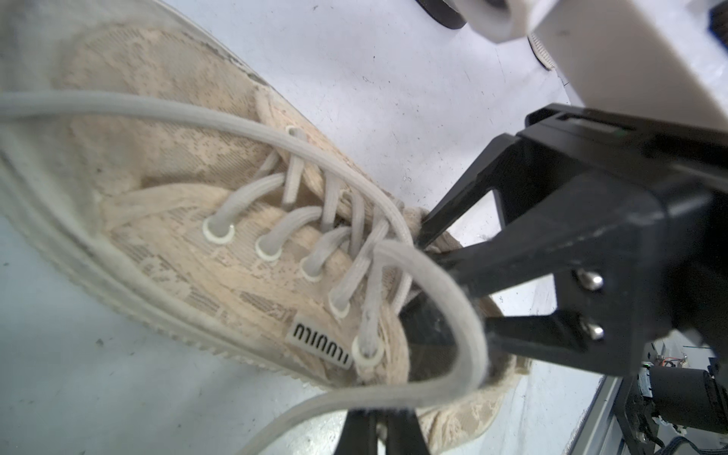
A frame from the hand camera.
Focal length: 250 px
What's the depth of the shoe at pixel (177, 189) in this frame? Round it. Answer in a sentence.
The shoe at pixel (177, 189) has a depth from the camera of 8 cm.
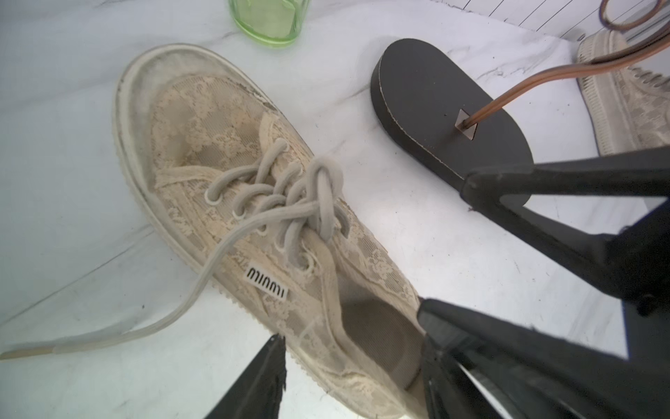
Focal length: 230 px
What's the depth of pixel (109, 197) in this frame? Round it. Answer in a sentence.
Pixel (109, 197) has a depth from the camera of 14 cm.
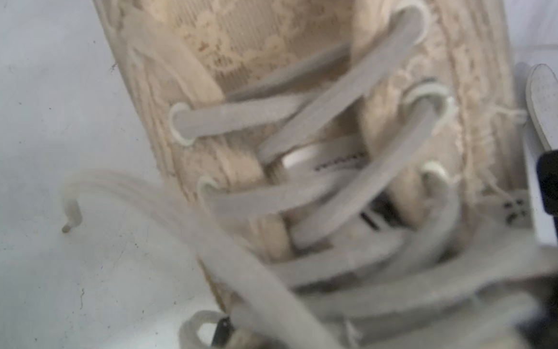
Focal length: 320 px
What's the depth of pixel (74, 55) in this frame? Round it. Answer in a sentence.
Pixel (74, 55) has a depth from the camera of 15 cm.
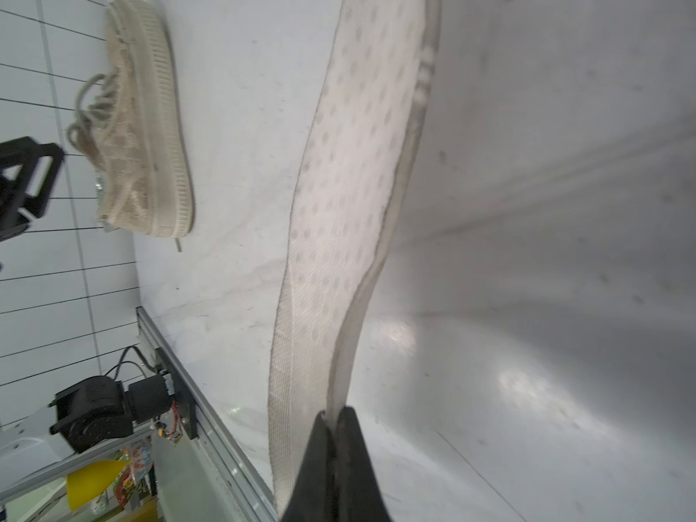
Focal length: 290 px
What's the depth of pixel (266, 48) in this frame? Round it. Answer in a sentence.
Pixel (266, 48) has a depth from the camera of 20 cm.
